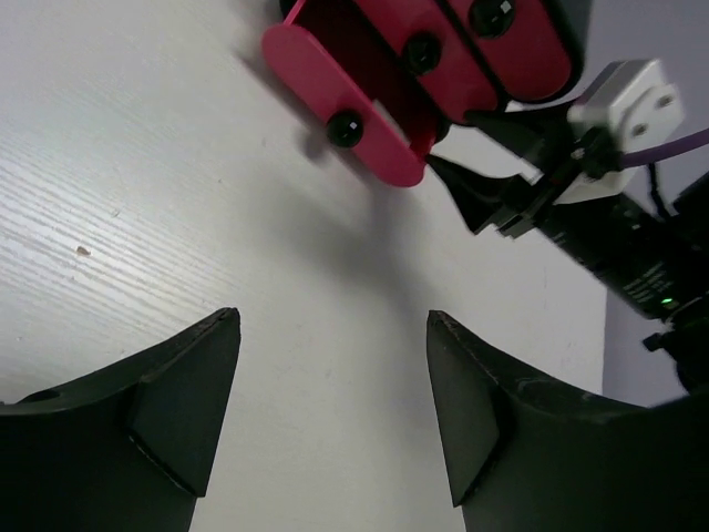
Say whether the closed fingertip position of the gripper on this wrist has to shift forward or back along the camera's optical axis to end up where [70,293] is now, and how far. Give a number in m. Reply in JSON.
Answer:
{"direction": "forward", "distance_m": 0.090}

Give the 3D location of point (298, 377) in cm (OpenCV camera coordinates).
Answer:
(-3.7, 8.3, 33.7)

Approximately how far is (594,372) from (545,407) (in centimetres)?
84.1

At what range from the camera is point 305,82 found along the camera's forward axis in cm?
33.9

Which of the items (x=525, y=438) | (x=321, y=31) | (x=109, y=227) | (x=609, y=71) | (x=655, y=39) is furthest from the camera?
(x=655, y=39)

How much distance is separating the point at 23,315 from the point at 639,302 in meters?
0.377

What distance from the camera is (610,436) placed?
4.5 centimetres

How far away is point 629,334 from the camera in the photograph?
85.0cm

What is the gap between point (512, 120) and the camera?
1.094ft

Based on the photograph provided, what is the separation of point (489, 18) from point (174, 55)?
0.697 ft

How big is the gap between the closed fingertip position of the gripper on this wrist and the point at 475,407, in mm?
69

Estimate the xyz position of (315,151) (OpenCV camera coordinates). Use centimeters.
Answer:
(-2.7, -10.2, 37.3)

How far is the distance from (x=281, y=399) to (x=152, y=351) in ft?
0.774

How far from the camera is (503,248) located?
1.918 ft

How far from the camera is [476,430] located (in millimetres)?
88

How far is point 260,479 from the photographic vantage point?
0.307m

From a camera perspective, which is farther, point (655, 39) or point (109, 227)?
point (655, 39)

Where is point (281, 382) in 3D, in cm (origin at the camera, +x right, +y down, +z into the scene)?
(-4.8, 8.5, 32.6)

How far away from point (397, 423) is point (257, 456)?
0.151 metres

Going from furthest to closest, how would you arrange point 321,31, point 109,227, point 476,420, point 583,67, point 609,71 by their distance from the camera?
1. point 321,31
2. point 583,67
3. point 109,227
4. point 609,71
5. point 476,420

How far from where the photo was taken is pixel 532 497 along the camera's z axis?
6.6cm

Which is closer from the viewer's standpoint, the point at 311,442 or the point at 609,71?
the point at 609,71

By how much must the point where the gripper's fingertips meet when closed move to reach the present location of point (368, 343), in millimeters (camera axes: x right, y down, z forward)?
(25, 49, 243)

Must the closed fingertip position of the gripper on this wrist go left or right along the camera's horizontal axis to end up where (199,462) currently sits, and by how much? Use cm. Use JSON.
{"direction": "left", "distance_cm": 3.2}

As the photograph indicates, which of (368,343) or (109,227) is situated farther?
(368,343)

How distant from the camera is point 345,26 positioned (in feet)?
1.162

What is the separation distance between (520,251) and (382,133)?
0.351 metres
